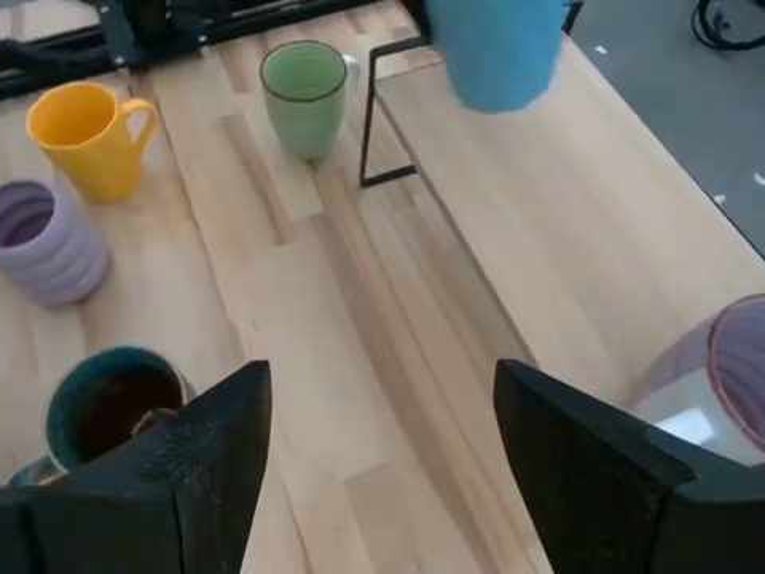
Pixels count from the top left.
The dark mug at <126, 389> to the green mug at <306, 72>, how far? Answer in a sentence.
distance from the dark mug at <126, 389> to the green mug at <306, 72> is roughly 0.367 m
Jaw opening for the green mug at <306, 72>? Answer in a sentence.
To fit around the green mug at <306, 72>, the fingers should spread 0.090 m.
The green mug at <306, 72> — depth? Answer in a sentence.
The range from the camera to the green mug at <306, 72> is 0.552 m.
